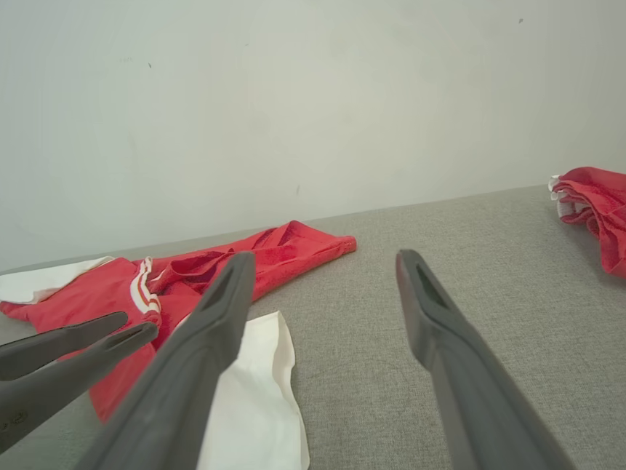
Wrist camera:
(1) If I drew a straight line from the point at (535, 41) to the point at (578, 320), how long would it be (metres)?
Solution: 0.461 metres
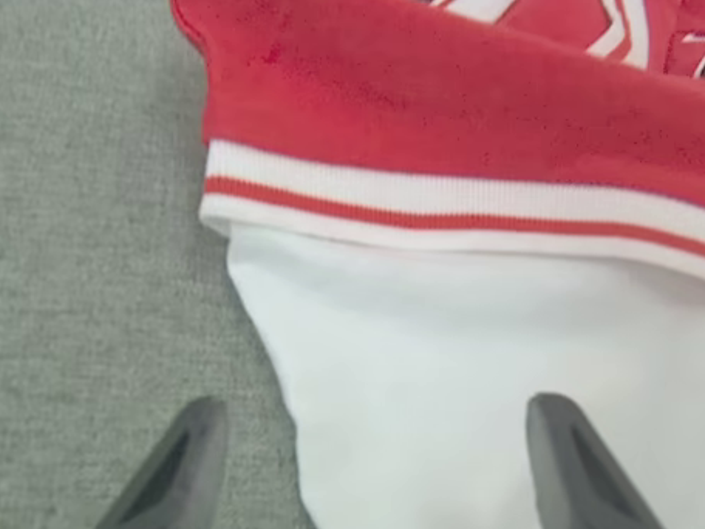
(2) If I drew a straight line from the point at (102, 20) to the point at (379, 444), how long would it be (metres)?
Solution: 0.145 metres
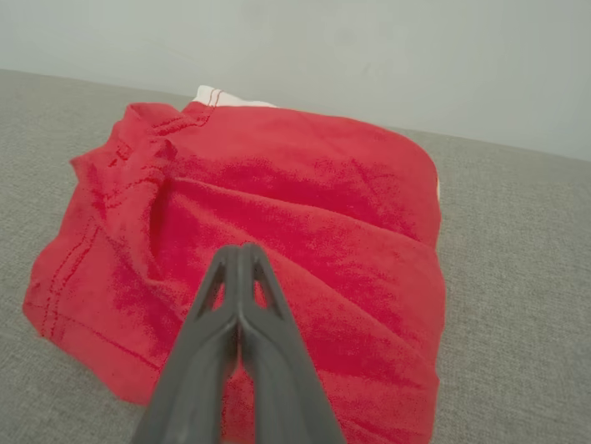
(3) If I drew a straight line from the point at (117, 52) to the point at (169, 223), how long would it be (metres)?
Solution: 0.530 metres
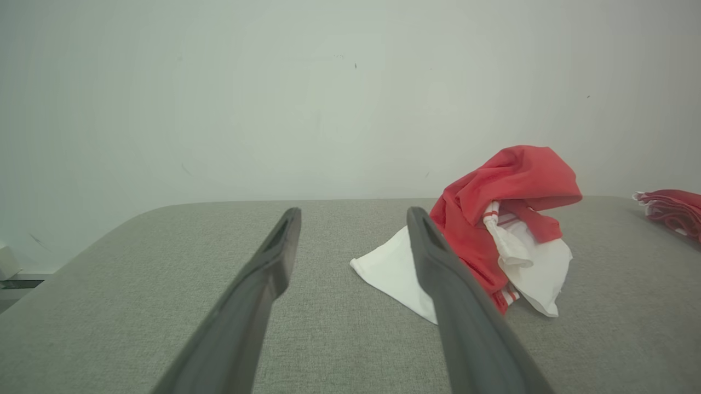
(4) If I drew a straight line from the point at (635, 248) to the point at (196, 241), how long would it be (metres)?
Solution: 0.625 metres
